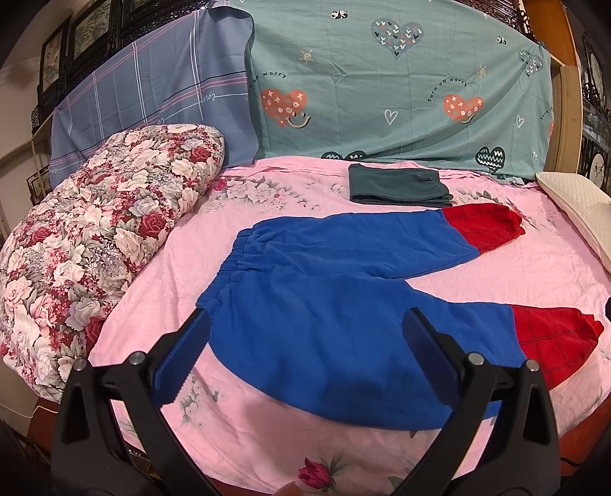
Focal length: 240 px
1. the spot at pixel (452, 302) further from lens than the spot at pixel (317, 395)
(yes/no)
Yes
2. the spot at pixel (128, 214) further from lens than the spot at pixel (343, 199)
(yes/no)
No
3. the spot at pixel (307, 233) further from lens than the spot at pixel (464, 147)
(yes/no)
No
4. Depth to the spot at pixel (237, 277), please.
31.6 cm
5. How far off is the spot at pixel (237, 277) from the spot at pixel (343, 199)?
32.1 cm
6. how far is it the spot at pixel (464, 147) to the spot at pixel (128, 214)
97.2 cm
